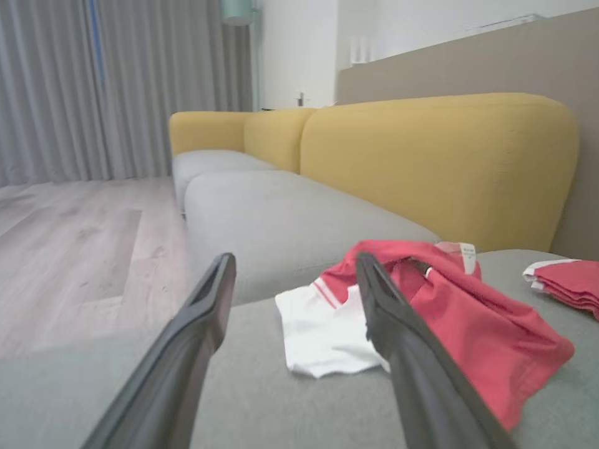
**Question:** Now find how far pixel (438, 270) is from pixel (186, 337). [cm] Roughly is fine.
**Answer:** 28 cm.

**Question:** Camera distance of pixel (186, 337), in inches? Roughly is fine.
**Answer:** 3 in.

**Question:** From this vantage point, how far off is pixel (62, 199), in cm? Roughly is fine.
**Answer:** 235 cm.

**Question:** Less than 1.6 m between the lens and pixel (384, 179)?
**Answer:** Yep.

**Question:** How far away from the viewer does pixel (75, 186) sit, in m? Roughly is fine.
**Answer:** 2.81 m.

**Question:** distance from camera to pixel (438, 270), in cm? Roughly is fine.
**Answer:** 30 cm.

